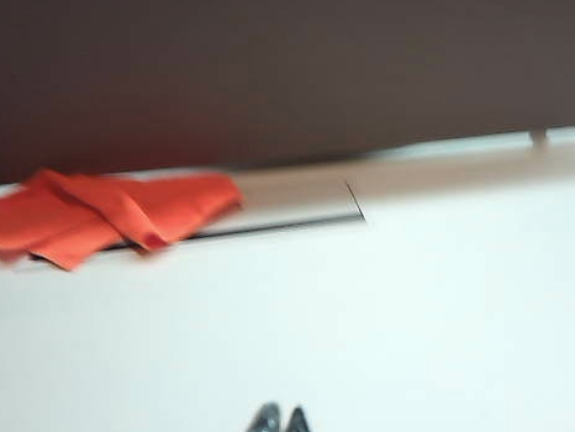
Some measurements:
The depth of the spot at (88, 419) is 0.46m.
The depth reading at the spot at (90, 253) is 0.63m.
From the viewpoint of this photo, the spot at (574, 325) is 0.52m away.
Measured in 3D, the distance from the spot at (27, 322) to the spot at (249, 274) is 0.21m.
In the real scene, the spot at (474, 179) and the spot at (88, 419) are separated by 0.53m, point to point.
